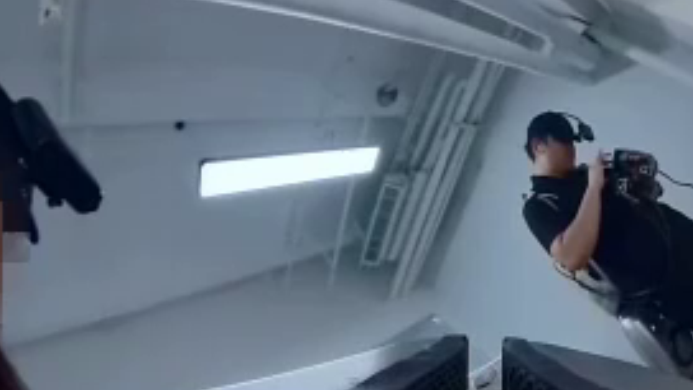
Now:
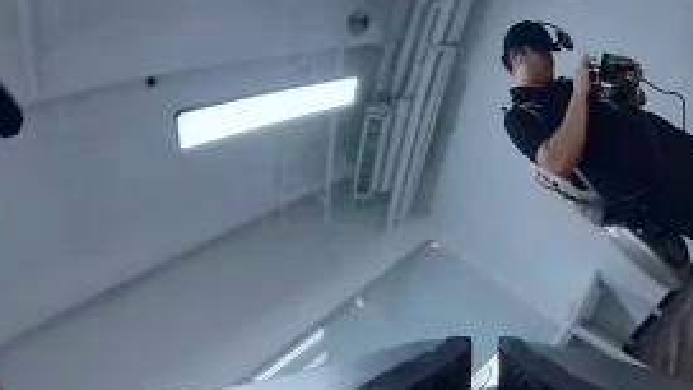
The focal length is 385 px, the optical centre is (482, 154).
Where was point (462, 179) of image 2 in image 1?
[471, 256]
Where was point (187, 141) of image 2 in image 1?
[208, 190]
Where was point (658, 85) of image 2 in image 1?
[674, 177]
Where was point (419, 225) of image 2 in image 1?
[422, 298]
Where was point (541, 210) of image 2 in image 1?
[550, 294]
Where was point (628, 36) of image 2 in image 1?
[644, 129]
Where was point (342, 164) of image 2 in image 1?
[354, 228]
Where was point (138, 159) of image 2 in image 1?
[159, 198]
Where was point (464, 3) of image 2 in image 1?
[489, 85]
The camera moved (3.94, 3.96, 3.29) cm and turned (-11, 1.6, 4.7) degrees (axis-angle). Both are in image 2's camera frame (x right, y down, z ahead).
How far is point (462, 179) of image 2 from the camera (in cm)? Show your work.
In image 1: (471, 256)
Lens distortion: small
Corrected for the turn = (471, 256) rotated by (11, -1.6, -4.7) degrees = (466, 181)
Disparity in x = 466 - 462 = 4 px, too small to triangulate
Estimated depth ~ 386.4 cm
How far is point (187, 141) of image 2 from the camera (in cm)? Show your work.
In image 1: (208, 190)
Lens distortion: too large to triangulate
Estimated depth ~ 170.1 cm
